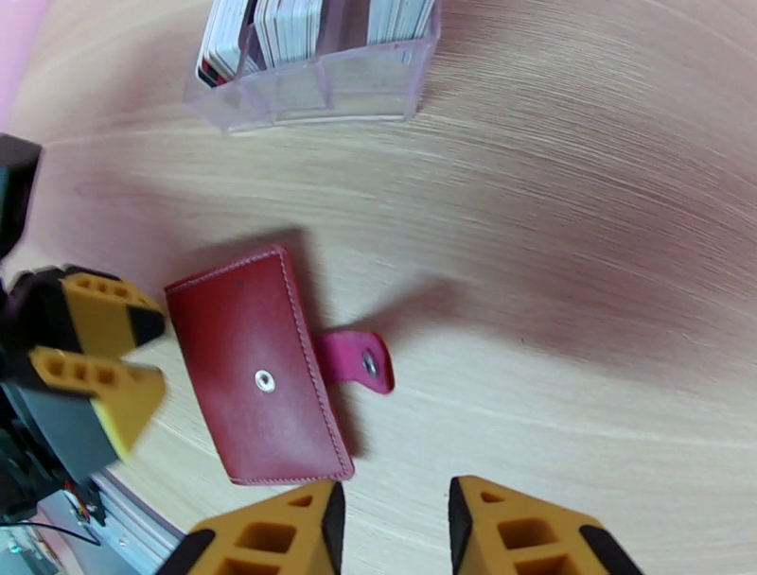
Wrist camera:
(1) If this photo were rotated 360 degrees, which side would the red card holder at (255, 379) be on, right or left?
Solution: left
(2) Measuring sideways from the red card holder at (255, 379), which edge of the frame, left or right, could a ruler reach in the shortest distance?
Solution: left
